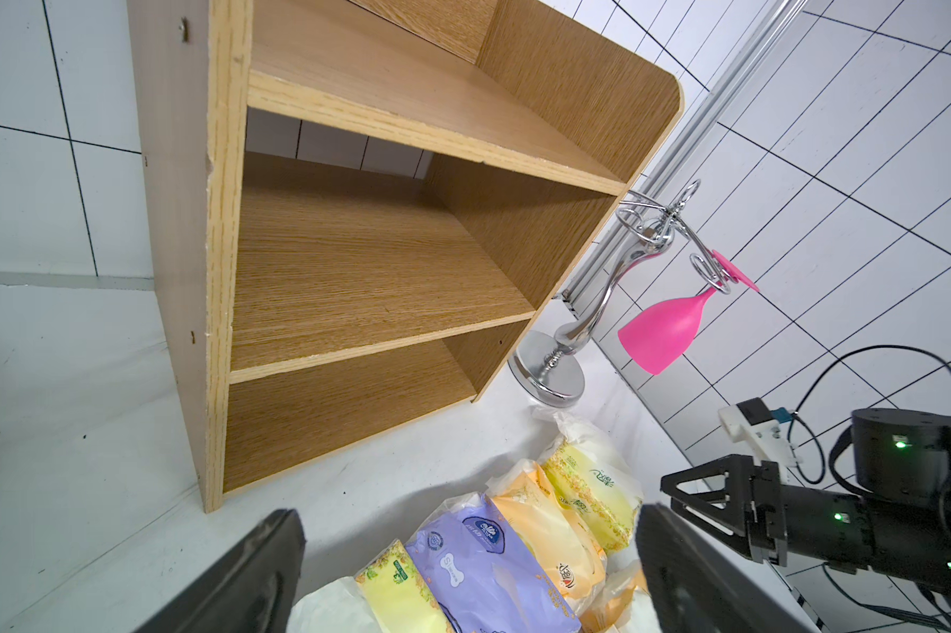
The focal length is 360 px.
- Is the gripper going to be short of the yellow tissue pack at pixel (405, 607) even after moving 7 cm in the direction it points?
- yep
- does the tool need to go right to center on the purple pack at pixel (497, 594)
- yep
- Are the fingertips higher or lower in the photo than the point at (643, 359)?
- lower
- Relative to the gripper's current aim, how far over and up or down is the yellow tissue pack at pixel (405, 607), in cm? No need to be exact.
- 4 cm left, 21 cm down
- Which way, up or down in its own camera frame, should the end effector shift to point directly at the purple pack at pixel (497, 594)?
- down
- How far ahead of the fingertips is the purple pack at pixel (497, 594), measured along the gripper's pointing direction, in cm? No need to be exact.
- about 10 cm
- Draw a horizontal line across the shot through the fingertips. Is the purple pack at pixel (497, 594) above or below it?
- below
